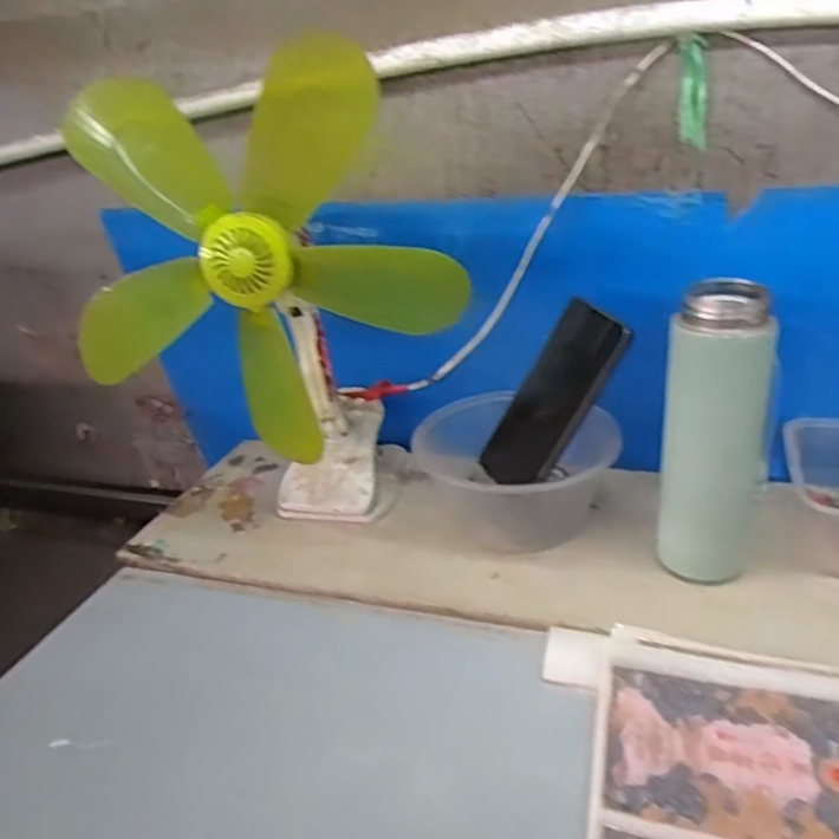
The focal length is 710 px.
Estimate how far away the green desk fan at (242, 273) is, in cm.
56.3
